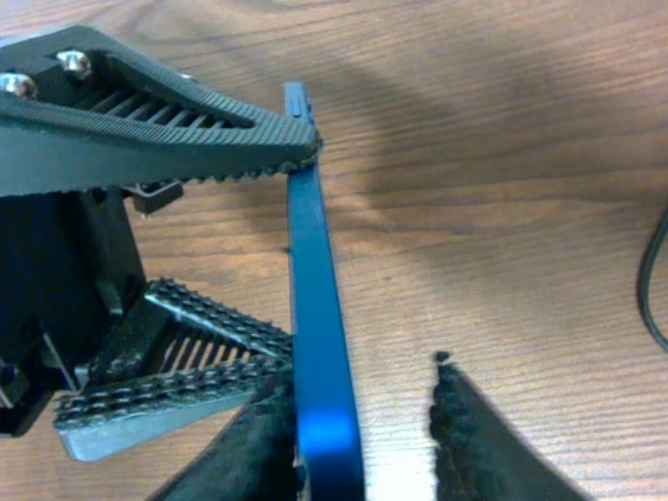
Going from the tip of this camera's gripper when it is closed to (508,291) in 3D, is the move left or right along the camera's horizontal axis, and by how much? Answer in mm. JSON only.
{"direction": "right", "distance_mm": 103}

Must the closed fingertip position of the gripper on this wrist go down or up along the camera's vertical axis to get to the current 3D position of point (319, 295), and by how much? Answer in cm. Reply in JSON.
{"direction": "up", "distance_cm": 2.7}

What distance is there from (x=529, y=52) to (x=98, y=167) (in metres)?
0.313

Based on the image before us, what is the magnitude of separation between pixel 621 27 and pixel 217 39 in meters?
0.314

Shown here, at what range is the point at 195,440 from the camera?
1.004 feet

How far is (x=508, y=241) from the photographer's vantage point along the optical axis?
0.925ft

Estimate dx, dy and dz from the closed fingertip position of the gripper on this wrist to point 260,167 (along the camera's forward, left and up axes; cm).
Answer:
(1.3, 2.3, 5.4)

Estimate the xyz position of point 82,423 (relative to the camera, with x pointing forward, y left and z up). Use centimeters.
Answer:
(13.8, 7.5, -5.2)

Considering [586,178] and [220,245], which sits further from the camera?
[220,245]

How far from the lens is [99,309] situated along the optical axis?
15.8cm

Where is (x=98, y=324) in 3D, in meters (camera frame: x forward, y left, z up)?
(0.158, 0.080, -0.025)

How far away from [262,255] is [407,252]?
10.4cm

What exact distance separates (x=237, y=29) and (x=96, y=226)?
11.98 inches

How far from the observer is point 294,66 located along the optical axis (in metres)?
0.364

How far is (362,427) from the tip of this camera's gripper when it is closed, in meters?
0.199

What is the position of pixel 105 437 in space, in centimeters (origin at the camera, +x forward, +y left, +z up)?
(14.0, 6.9, -5.7)

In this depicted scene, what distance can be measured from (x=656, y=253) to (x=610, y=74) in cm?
12.6

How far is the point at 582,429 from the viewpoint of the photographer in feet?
0.804

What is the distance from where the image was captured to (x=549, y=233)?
0.276m

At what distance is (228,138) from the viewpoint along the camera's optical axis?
106mm

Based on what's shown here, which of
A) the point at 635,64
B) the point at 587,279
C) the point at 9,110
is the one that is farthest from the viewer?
the point at 635,64

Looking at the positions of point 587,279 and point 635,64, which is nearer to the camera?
point 587,279

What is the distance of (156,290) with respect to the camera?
7.36 inches

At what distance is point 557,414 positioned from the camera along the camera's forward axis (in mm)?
250

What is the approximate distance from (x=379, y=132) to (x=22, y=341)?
0.851 feet

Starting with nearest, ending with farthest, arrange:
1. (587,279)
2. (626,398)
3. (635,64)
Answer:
(626,398) → (587,279) → (635,64)
